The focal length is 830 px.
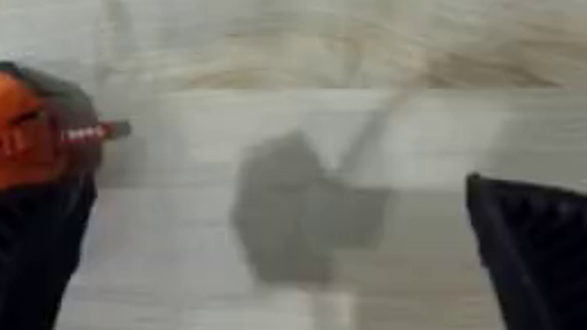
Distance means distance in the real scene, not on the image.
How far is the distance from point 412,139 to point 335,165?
0.036 meters

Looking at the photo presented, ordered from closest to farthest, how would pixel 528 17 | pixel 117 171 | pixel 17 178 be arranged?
1. pixel 17 178
2. pixel 528 17
3. pixel 117 171

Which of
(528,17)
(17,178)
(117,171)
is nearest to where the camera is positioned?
(17,178)

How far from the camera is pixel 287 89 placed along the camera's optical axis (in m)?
0.380

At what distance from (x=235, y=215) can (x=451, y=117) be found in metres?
0.107

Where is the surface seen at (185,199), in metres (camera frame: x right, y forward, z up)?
(-0.050, 0.388, -0.016)

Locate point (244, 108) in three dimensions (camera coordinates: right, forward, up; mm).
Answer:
(-23, 383, 26)

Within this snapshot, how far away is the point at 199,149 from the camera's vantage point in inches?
15.22

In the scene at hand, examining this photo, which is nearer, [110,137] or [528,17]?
[528,17]

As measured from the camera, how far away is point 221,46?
38.5 centimetres

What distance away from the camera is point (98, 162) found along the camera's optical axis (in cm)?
39.4

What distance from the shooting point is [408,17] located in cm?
37.2

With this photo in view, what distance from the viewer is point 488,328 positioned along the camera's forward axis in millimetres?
367

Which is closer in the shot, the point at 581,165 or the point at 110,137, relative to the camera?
the point at 581,165

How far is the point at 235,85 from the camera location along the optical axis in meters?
0.384

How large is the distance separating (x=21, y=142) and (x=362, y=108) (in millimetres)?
148

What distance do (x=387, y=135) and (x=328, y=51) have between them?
47mm

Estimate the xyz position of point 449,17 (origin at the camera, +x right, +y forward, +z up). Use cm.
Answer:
(6.9, 36.9, 6.6)

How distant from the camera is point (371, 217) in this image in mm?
374

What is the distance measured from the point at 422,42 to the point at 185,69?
0.110 meters

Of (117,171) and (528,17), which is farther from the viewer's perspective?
(117,171)

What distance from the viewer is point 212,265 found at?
0.386 m

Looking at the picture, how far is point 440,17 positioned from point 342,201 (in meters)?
0.093
